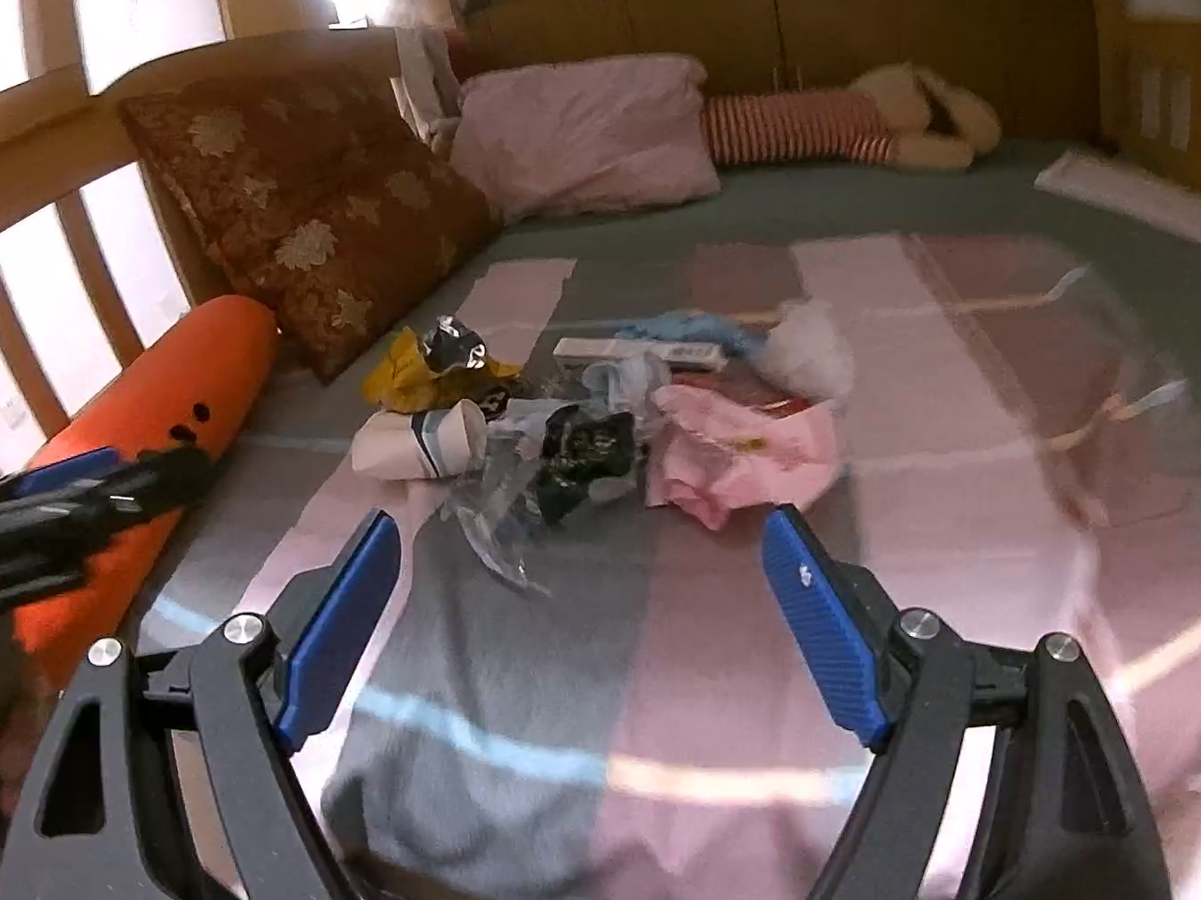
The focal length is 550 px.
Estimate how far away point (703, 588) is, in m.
0.280
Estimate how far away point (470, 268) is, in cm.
78.6
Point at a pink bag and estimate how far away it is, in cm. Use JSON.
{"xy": [737, 452], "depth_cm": 30.1}
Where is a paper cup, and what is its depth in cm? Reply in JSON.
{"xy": [415, 447], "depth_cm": 37.1}
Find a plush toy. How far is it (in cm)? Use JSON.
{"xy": [863, 125], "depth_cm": 93.7}
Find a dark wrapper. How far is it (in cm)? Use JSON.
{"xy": [590, 456], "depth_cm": 32.0}
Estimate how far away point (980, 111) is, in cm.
87.6
